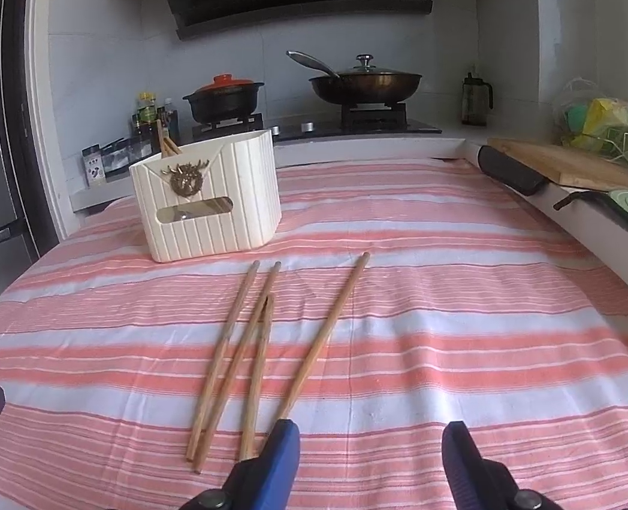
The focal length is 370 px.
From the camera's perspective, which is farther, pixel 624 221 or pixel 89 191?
pixel 89 191

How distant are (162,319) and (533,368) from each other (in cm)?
30.0

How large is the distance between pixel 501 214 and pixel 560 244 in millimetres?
109

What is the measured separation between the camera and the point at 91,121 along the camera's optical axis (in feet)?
3.138

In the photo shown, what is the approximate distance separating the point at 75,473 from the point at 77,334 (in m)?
0.180

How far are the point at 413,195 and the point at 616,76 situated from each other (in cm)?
71.4

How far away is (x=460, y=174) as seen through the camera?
66.4 centimetres

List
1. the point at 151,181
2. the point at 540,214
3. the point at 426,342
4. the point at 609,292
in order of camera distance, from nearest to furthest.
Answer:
the point at 426,342
the point at 609,292
the point at 151,181
the point at 540,214

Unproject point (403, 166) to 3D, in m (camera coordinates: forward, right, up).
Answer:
(0.736, 0.178, 0.189)

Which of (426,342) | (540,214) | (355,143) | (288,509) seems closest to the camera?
(288,509)

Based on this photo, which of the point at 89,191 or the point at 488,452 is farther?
the point at 89,191

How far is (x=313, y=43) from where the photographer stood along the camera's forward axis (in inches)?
47.33

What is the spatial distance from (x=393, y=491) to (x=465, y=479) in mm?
86

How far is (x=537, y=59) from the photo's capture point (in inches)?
28.92

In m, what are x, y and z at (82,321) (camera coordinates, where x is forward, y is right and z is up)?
(0.334, -0.249, -0.055)

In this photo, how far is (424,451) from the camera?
0.155 m

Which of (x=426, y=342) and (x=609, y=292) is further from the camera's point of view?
(x=609, y=292)

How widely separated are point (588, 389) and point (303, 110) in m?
1.320

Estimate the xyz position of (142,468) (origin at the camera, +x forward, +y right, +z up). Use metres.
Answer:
(0.167, -0.103, -0.113)

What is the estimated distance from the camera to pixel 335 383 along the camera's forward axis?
0.215 meters

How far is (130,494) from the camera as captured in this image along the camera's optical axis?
150 mm

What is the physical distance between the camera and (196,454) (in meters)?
0.172

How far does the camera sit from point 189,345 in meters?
0.270
